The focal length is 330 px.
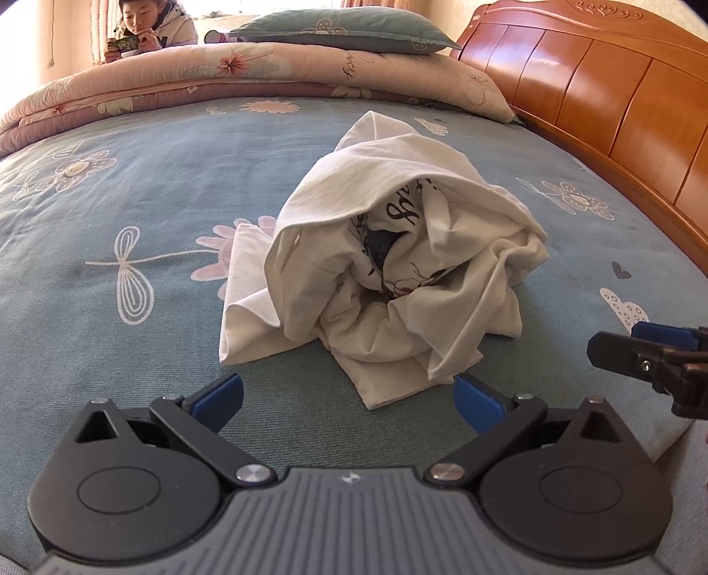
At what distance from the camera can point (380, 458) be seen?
16.7 cm

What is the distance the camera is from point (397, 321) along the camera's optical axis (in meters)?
0.188

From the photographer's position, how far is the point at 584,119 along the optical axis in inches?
28.23

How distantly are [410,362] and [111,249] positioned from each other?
0.956 feet

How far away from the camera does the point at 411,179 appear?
0.526ft

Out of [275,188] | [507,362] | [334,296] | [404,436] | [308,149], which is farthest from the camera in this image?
[308,149]

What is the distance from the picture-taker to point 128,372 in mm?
178

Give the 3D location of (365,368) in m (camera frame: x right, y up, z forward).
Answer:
(0.009, -0.042, 0.196)

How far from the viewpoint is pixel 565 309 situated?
27.2 centimetres

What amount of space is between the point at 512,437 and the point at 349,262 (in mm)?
129

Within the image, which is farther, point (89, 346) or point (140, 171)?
point (140, 171)

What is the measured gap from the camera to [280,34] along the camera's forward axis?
2.490ft

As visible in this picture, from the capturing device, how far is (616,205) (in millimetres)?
542

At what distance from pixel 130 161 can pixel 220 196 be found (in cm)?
24.7

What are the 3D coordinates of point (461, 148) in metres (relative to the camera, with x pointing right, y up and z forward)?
(0.222, 0.299, 0.583)

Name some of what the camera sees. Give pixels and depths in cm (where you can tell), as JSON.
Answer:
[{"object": "rolled pink quilt", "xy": [265, 71], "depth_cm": 73.4}, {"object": "bedspread", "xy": [110, 212], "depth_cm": 30.4}, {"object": "boy", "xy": [150, 24]}, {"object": "green pillow", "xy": [345, 29], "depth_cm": 76.6}, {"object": "wooden headboard", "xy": [597, 102], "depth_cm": 65.4}, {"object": "white shirt", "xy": [385, 261], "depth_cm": 19.2}]

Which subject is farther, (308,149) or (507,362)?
(308,149)

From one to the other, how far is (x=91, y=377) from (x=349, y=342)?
18.0cm
